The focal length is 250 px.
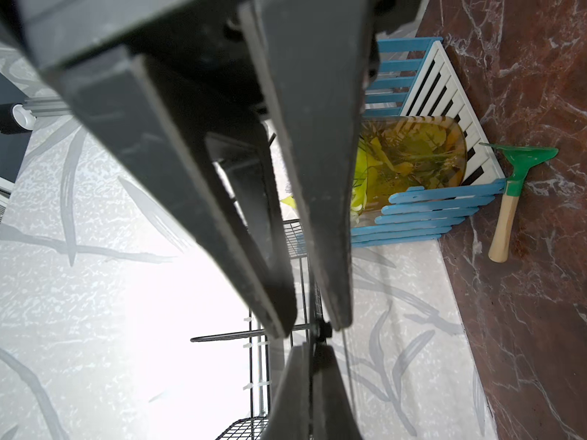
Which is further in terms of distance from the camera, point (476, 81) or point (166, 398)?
point (166, 398)

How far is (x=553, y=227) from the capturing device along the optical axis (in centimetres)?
26.8

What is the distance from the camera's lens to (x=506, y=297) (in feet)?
1.117

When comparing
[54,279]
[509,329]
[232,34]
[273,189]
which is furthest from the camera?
[54,279]

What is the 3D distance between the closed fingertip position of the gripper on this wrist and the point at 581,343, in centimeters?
35.5

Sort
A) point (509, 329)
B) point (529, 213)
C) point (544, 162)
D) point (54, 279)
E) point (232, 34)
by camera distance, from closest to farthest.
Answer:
point (232, 34)
point (544, 162)
point (529, 213)
point (509, 329)
point (54, 279)

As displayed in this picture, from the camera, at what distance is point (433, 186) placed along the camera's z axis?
1.222 ft

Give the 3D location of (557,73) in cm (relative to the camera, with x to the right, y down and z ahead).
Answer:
(29.0, -15.1, 24.9)

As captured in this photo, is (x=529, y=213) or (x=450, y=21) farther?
(x=450, y=21)

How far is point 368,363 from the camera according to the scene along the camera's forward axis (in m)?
0.467

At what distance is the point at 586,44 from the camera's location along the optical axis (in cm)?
22.2

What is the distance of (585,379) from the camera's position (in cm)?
24.8

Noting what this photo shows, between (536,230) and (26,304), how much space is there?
87.7 cm

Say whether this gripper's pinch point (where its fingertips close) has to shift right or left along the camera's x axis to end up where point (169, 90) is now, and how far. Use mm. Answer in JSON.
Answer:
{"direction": "left", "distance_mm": 33}

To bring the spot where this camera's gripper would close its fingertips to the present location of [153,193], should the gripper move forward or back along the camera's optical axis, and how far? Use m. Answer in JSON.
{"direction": "back", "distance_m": 0.036}

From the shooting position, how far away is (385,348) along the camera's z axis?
475mm

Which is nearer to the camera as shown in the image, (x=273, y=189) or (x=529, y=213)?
(x=273, y=189)

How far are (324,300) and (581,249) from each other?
13.57 inches

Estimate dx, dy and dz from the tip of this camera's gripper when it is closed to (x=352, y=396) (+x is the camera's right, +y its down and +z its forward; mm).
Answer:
(103, 255, 356)

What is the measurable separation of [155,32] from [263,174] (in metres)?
0.055

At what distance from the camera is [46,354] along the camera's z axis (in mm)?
497

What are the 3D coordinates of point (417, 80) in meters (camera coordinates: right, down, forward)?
(0.256, -0.267, 0.488)

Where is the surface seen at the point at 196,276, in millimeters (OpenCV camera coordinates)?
(-202, 111, 536)

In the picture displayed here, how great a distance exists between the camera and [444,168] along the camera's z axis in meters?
0.379

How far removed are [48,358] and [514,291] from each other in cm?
79.8

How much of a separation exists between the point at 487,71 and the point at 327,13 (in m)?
0.446

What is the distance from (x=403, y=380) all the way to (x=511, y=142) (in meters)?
0.416
